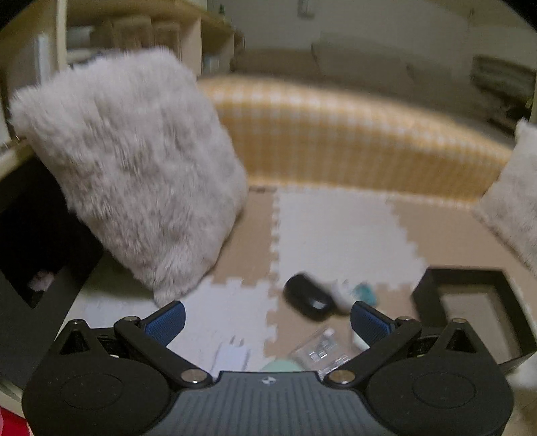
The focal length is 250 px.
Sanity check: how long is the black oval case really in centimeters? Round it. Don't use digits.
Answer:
Eight centimetres.
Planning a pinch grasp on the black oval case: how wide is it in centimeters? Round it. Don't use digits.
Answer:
Five centimetres.
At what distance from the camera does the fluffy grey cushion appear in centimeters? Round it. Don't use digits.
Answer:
Twenty-six centimetres.
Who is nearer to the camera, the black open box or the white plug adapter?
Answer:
The white plug adapter.
